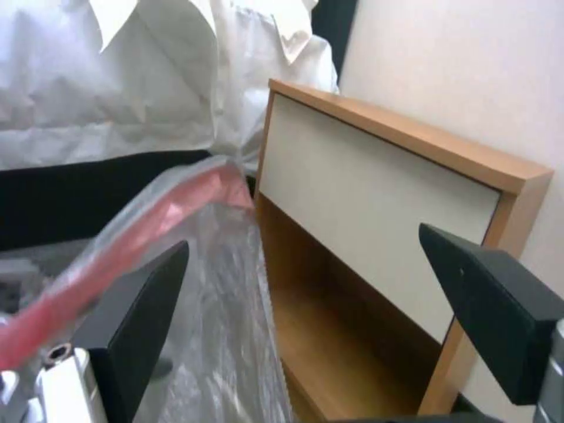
Depth of the surface at (419, 90) from the viewer? No need to be exact. 66 centimeters
Depth of the surface at (126, 80) from the viewer? No need to be exact. 39 centimeters
Depth of the surface at (252, 156) from the viewer? No need to be exact. 62 centimeters
Depth of the surface at (484, 258) from the viewer? No need to be exact. 9 centimeters
Depth of the surface at (148, 332) from the viewer? No need to be exact. 9 centimeters
Depth of the surface at (373, 37) from the viewer? No need to be exact. 73 centimeters
